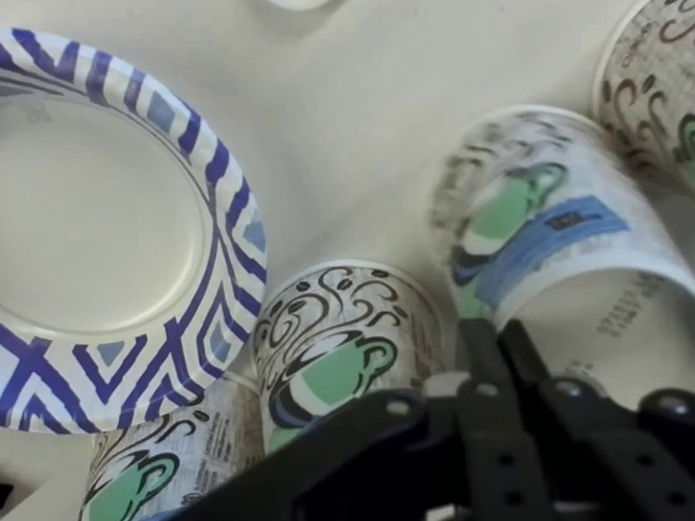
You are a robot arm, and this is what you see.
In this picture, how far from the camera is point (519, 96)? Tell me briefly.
Its depth is about 9.8 inches.

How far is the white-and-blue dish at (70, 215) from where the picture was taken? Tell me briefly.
10.0 inches from the camera.

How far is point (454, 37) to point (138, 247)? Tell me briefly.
The distance is about 5.8 inches.

